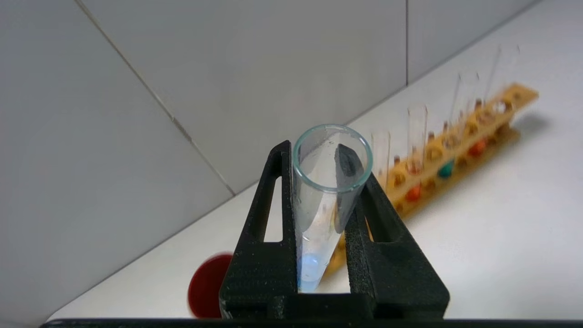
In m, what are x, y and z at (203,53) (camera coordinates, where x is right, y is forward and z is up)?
(-0.108, 0.374, 0.139)

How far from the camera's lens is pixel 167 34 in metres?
0.34

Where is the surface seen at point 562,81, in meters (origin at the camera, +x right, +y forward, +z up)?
(0.451, 0.481, 0.132)

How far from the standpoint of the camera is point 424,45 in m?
0.54

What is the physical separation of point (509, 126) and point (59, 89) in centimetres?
60.4

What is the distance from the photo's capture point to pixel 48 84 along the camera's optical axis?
32.0 centimetres

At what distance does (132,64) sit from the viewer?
1.133 feet

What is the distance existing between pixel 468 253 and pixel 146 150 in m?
0.45

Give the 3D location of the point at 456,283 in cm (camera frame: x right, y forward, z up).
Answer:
(20.2, 35.1, -14.6)

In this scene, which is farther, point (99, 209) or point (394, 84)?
point (394, 84)

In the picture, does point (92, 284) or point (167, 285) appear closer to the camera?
point (167, 285)

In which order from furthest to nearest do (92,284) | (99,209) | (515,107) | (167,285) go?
(92,284) > (167,285) > (99,209) > (515,107)

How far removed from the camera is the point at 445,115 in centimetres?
51.0

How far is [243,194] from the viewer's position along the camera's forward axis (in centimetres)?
53.9

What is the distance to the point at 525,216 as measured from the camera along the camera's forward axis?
37.3cm

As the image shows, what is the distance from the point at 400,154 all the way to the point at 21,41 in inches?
19.87

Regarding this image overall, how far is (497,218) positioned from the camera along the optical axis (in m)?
0.38

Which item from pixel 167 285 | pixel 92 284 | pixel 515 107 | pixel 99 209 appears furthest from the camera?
pixel 92 284

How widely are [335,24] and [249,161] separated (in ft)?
0.84

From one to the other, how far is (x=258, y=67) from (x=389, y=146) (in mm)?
256

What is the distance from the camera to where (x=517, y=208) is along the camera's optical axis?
1.251 ft

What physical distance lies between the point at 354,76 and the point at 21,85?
449 millimetres
